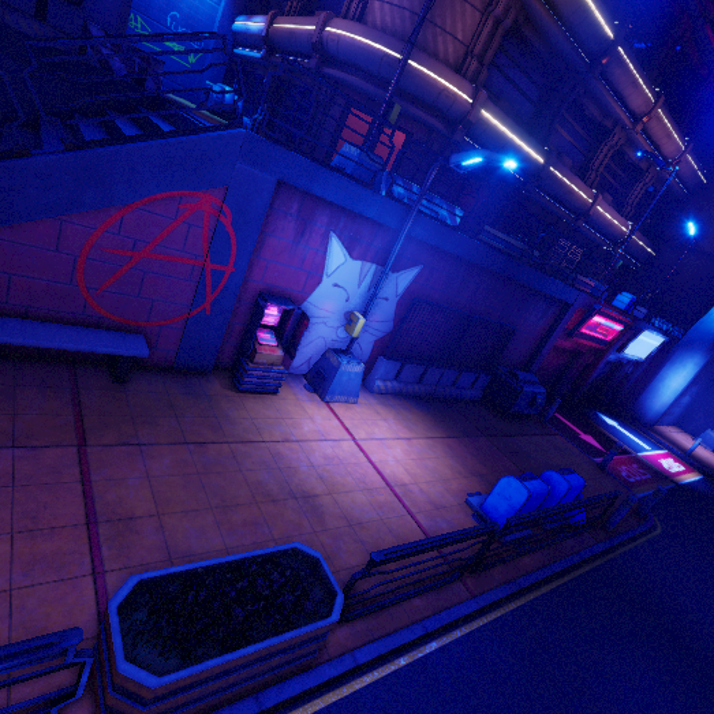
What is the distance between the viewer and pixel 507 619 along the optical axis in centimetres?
690

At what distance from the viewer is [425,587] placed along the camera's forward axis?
639cm

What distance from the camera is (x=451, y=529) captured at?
317 inches

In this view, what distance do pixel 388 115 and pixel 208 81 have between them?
17814 millimetres

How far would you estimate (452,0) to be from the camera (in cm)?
1447

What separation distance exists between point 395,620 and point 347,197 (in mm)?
7411

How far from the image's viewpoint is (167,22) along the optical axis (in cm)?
2124

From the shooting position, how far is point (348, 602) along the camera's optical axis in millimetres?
5725

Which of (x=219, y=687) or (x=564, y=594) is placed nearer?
(x=219, y=687)

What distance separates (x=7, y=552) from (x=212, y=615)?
2.34 meters

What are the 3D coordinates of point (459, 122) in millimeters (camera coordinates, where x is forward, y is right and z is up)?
(15531, 3619, 8226)

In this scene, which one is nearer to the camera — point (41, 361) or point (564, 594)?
point (41, 361)

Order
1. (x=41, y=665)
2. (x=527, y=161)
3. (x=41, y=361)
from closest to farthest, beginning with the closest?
(x=41, y=665), (x=41, y=361), (x=527, y=161)

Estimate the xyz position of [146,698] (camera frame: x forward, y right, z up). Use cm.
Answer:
(337, -164, -267)

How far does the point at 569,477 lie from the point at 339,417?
209 inches

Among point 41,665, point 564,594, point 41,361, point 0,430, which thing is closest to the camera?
point 41,665

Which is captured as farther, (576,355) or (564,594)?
(576,355)

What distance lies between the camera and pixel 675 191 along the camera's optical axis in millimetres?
26418

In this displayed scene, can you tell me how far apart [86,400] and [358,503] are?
4.75 meters

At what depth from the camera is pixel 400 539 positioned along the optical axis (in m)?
7.22

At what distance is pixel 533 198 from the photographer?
2046 cm

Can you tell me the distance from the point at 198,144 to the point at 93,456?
4.95 metres

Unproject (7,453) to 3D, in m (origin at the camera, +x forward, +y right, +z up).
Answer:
(5.61, -4.42, -1.24)
